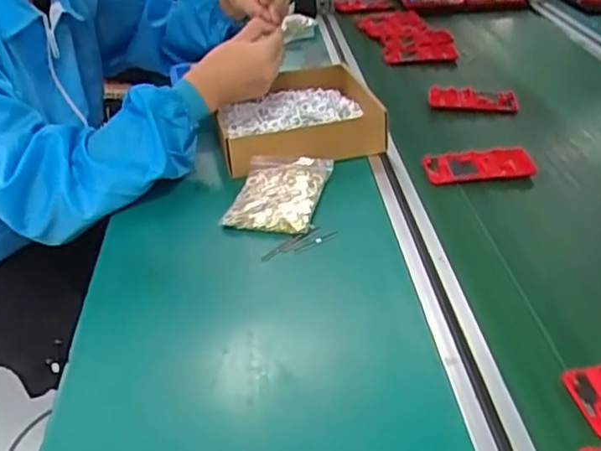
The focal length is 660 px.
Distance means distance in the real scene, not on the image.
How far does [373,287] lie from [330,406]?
0.504 feet

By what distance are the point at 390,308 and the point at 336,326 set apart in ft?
0.20

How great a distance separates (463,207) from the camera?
0.76 metres

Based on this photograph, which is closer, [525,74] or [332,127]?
[332,127]

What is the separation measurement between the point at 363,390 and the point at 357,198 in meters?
0.21

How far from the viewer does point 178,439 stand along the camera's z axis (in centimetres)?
71.4

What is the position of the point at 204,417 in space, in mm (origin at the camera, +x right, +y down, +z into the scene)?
(-105, 208, 713)

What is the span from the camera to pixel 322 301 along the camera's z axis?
68.1cm

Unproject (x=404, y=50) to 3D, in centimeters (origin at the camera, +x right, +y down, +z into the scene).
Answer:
(18.9, -31.7, 119.0)

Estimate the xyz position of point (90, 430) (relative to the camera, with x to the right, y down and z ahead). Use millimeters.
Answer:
(-219, 214, 684)

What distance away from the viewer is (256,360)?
70.4cm

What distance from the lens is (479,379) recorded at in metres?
0.50

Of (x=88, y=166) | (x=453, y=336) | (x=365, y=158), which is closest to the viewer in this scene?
(x=453, y=336)

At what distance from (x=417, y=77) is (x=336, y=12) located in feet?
1.29

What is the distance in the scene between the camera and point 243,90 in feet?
2.76

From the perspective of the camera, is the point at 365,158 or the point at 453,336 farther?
the point at 365,158

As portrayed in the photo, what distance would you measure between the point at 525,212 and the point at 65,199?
1.693ft

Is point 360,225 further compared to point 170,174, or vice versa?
point 170,174

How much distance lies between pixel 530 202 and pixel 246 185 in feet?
1.07

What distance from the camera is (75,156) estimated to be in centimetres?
72.9

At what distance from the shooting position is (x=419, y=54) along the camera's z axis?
1180mm

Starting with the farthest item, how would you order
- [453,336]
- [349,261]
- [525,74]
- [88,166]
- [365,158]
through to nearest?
1. [525,74]
2. [365,158]
3. [88,166]
4. [349,261]
5. [453,336]

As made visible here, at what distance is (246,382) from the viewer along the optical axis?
70.9cm
